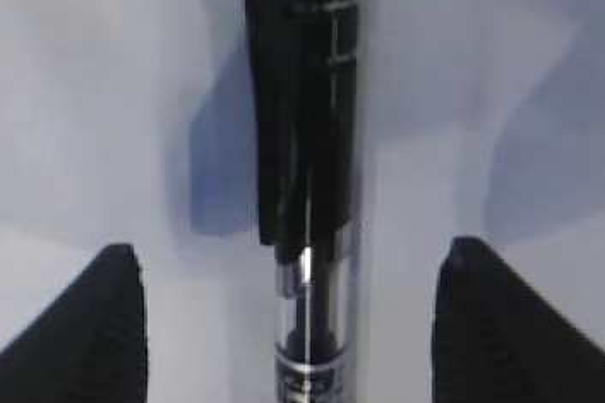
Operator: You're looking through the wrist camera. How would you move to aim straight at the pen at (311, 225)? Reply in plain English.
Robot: It needs 4 millimetres to the right and 4 millimetres up.
